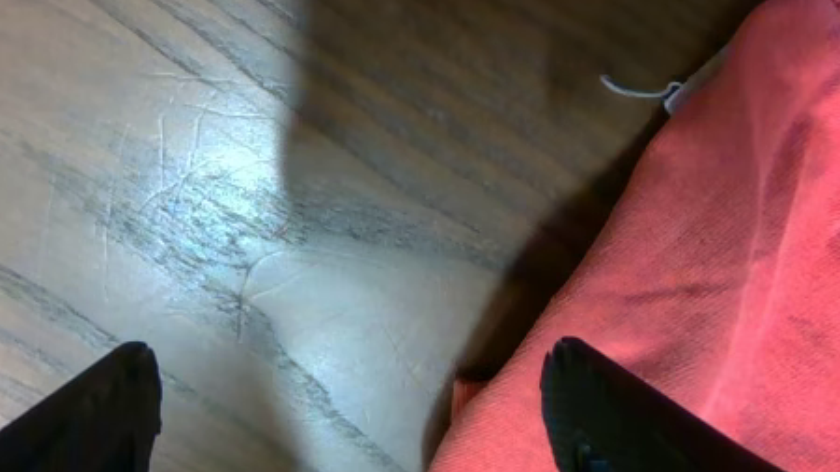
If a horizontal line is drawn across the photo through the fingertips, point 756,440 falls below it.
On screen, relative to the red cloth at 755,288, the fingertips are lower.
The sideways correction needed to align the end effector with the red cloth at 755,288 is 9.0 centimetres right.
